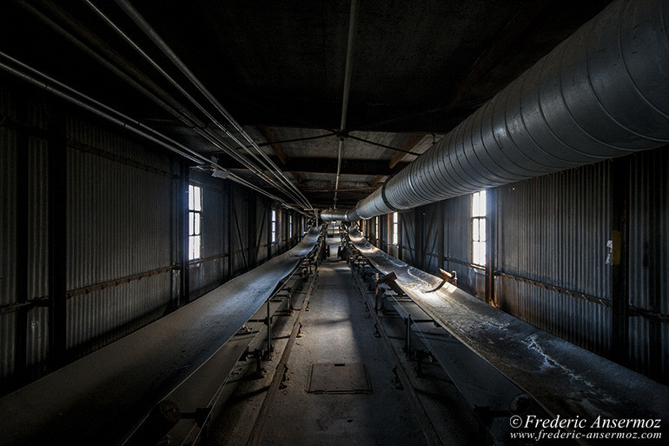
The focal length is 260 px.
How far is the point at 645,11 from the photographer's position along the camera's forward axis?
0.93 meters

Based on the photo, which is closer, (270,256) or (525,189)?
(525,189)

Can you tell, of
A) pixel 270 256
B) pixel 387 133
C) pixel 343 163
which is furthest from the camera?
pixel 270 256

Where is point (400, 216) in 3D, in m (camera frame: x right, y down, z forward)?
(2.56, -0.24, 9.97)

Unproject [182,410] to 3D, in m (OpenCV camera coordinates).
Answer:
(-1.37, 1.70, 2.31)

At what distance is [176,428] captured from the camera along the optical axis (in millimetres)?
2422

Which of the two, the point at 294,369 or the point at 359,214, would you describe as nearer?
the point at 294,369

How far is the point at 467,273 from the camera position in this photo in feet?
16.6

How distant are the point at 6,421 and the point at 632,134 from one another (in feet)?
13.0

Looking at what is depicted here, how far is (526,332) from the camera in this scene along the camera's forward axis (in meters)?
2.71

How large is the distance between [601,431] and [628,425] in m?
0.21

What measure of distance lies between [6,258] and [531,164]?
422 cm

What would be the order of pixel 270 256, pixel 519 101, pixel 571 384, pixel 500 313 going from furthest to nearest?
pixel 270 256 → pixel 500 313 → pixel 571 384 → pixel 519 101

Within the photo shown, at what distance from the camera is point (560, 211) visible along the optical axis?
9.83ft

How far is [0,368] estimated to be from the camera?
2172 millimetres

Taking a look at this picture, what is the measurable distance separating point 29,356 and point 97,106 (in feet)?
8.15

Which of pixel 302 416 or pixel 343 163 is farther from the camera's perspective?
pixel 343 163

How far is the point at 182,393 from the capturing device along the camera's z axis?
2.53m

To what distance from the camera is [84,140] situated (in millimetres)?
2850

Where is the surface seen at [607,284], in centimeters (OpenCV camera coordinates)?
(263, 59, 246)

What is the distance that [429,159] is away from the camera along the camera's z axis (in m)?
2.82

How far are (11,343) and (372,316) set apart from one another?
193 inches

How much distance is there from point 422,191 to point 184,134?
3717 millimetres
